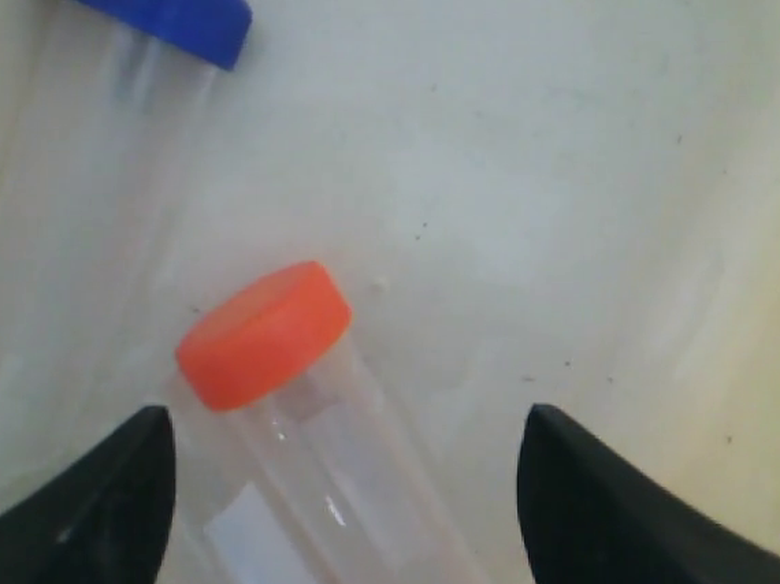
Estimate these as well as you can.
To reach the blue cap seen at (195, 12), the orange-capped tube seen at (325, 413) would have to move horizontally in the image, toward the left.
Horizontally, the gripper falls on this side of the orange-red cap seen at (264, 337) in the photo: right
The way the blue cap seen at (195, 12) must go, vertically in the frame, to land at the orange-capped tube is down.
